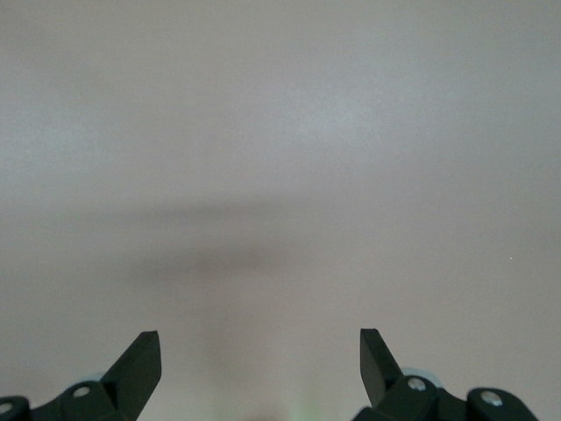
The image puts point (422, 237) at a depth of 618 mm.
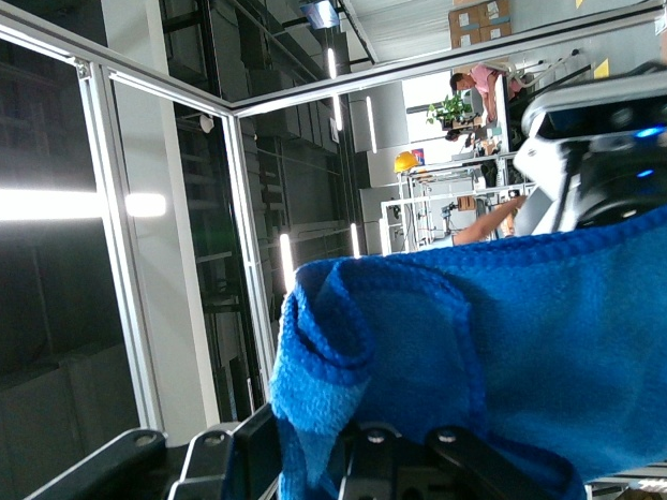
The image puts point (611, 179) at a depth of 185 mm.
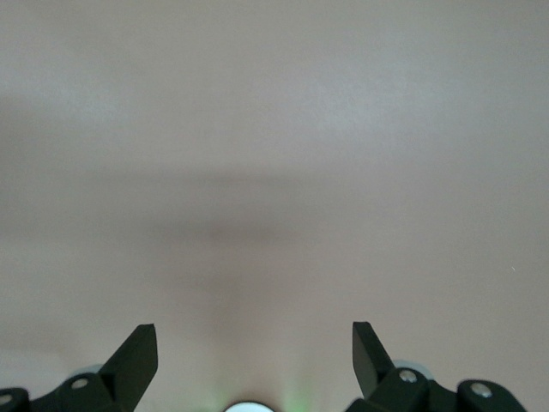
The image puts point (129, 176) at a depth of 654 mm.
